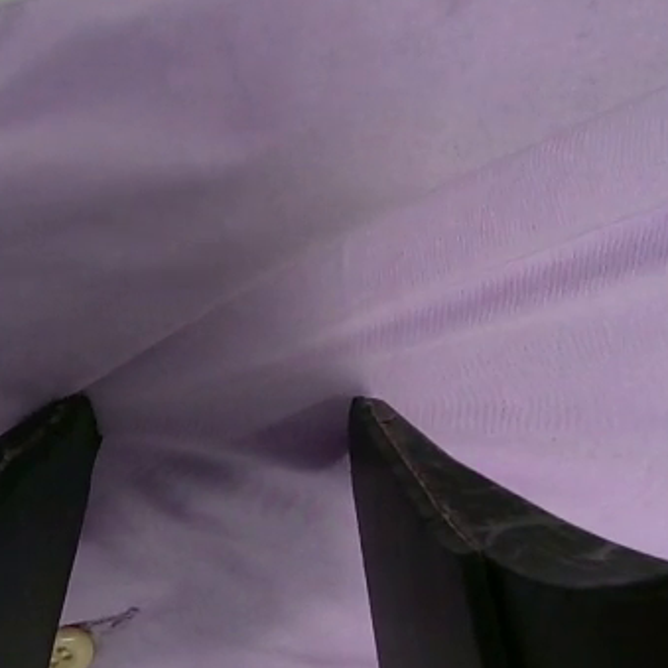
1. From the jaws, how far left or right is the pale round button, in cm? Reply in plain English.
I'd say 2.8 centimetres to the left.
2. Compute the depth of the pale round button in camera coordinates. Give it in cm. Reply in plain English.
15.7 centimetres, roughly.
